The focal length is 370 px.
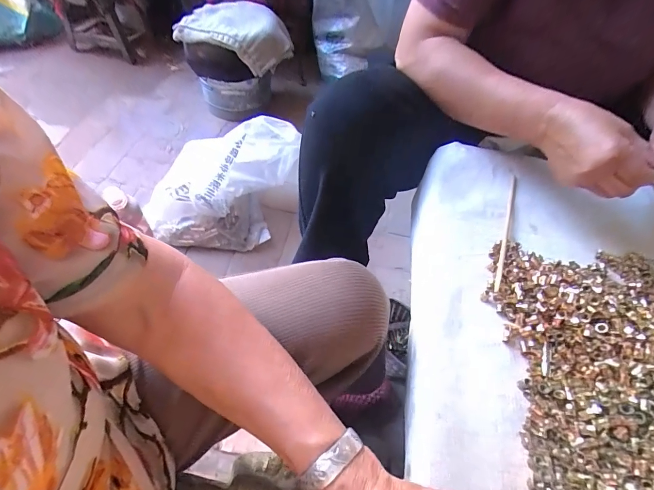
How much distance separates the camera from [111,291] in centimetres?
22.4

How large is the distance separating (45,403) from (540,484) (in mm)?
337

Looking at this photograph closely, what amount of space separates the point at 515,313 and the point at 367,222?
293 millimetres

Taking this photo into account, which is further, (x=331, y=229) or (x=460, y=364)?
(x=331, y=229)

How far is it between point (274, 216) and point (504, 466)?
0.80 m

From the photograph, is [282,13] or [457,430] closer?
[457,430]

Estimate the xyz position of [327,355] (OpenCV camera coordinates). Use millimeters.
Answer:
(1, 103, 338)

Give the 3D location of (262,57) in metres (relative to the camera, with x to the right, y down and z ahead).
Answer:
(-0.179, -0.515, 1.012)

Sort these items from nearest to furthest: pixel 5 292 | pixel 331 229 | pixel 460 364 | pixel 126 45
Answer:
pixel 5 292 < pixel 460 364 < pixel 331 229 < pixel 126 45

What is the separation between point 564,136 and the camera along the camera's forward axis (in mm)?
421

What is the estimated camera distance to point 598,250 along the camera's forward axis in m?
0.45

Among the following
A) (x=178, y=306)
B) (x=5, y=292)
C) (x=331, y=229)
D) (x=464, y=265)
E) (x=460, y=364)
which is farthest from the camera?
(x=331, y=229)

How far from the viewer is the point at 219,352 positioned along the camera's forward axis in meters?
0.25

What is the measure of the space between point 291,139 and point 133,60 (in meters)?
0.96

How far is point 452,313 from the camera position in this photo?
1.231 feet

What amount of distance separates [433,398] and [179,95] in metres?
1.27

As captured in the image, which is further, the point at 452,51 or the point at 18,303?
the point at 452,51

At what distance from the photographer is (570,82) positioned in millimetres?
587

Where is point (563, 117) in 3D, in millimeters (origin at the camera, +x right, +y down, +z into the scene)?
(267, -145, 417)

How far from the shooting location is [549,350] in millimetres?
353

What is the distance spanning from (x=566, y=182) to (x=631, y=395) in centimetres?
23.8

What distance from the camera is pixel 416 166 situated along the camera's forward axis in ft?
1.80

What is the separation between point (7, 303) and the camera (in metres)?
0.16
